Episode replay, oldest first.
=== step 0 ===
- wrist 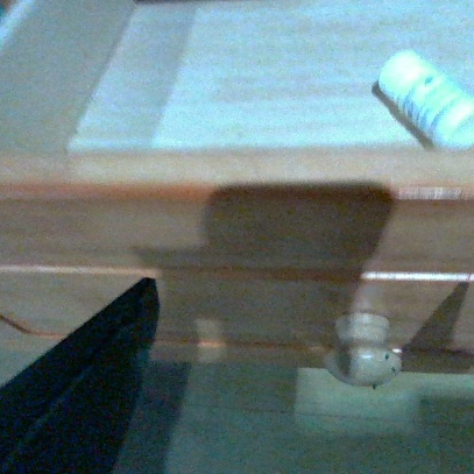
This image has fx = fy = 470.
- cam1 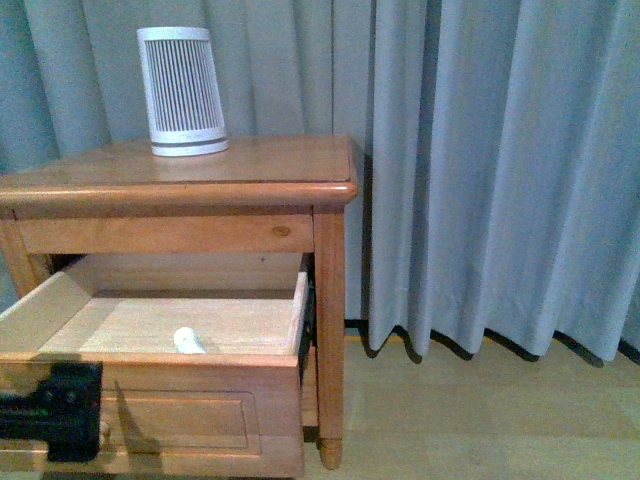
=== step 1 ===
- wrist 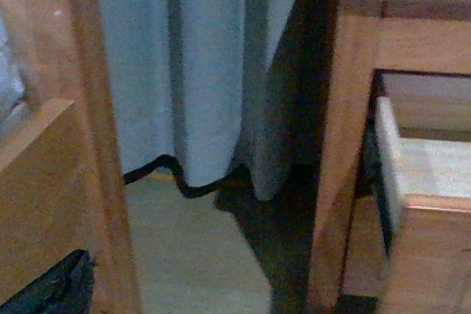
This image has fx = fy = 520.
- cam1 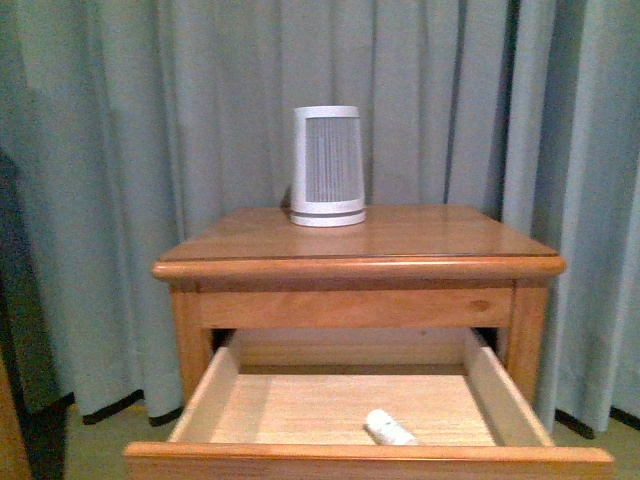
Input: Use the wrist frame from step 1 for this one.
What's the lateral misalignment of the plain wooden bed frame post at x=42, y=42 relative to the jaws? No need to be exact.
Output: Left: 17 cm.
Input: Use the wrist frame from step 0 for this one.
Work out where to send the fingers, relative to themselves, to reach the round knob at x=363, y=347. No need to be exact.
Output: Right: 1 cm, down: 5 cm, forward: 3 cm.
